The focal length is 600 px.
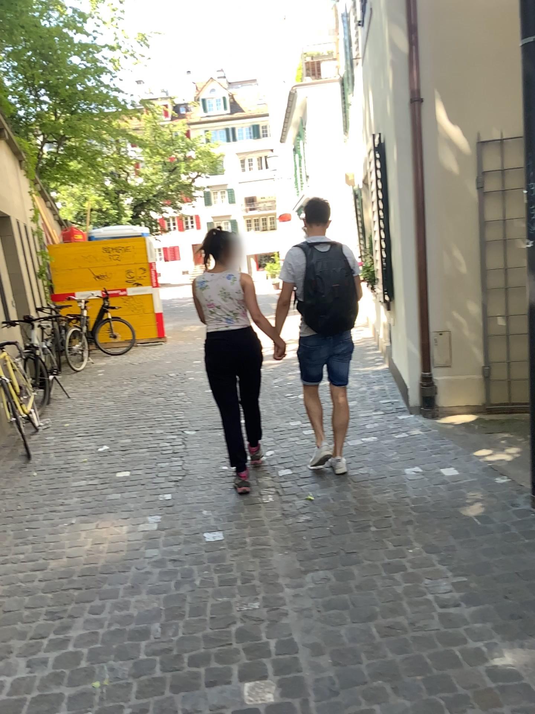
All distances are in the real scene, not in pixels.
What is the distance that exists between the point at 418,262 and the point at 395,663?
3.30m

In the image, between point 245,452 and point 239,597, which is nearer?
point 239,597

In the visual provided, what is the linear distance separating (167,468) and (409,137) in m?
3.11

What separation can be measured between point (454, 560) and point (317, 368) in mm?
1459

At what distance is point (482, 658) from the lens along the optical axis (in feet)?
6.83

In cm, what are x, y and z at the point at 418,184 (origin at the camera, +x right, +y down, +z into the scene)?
(116, -132, 462)

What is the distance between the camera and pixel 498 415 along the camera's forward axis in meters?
4.77

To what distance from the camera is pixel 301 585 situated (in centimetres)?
263

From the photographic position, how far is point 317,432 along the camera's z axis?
3.99 m

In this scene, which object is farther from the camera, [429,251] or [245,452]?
[429,251]

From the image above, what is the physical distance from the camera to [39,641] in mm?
2359

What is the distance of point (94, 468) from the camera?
173 inches

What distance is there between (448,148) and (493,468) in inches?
96.3

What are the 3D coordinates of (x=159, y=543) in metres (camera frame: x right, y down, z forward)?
(-0.57, 0.99, 3.12)

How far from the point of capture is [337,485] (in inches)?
148

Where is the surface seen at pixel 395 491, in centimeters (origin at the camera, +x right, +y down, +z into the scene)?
(76, 81, 356)

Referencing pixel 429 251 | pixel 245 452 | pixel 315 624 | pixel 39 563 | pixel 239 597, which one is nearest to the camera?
pixel 315 624

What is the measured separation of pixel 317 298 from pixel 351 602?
1.72 meters

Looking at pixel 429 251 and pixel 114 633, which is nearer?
pixel 114 633

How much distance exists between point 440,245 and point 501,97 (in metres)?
1.14

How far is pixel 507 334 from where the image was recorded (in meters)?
4.74

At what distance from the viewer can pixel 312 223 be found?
141 inches

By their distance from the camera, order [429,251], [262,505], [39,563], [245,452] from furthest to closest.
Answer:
1. [429,251]
2. [245,452]
3. [262,505]
4. [39,563]
